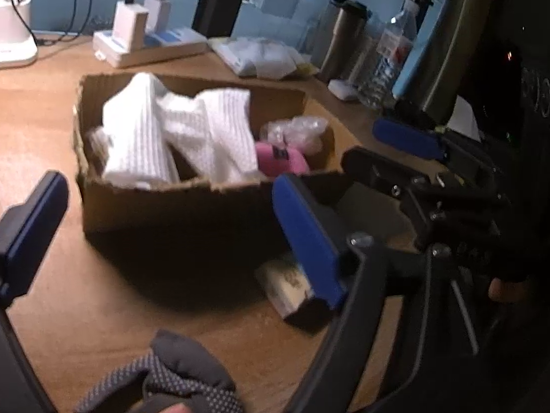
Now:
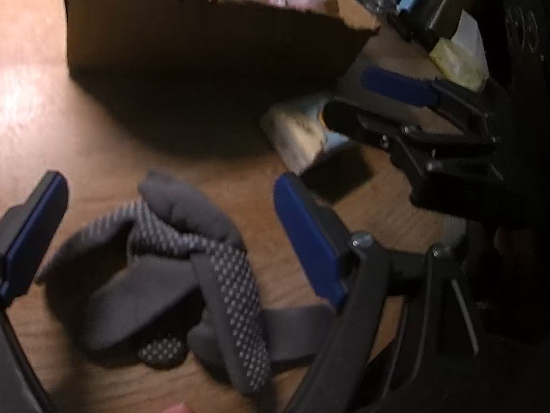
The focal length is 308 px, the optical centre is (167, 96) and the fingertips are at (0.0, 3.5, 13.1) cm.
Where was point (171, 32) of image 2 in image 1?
[176, 209]
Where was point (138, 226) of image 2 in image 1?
[151, 374]
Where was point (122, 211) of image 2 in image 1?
[138, 363]
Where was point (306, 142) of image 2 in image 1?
[292, 295]
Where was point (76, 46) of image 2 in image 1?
[91, 219]
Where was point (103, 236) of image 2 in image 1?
[125, 381]
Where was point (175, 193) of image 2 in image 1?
[180, 350]
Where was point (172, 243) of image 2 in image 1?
[178, 387]
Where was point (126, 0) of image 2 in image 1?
[137, 195]
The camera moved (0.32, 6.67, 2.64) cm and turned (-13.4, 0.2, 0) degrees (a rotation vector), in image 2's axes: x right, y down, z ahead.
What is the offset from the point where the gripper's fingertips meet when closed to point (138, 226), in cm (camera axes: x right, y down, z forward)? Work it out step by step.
In image 1: (151, 374)
Lens distortion: too large to triangulate
Estimated depth ≈ 12.1 cm
Right of the camera ≈ -1.2 cm
Down from the camera ≈ 5.5 cm
From the fingertips = (right, down, depth) - fingertips = (-1.2, 5.5, 12.1) - (0.0, 3.5, 13.1) = (-1.2, 2.0, -1.0) cm
Would closing now pinch that exact spot? maybe
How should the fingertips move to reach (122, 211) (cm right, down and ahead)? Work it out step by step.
In image 1: (138, 363)
Lens distortion: too large to triangulate
Estimated depth ≈ 12.7 cm
Right of the camera ≈ -1.9 cm
Down from the camera ≈ 5.0 cm
From the fingertips = (right, down, depth) - fingertips = (-1.9, 5.0, 12.7) - (0.0, 3.5, 13.1) = (-1.9, 1.5, -0.4) cm
Would closing now pinch that exact spot? maybe
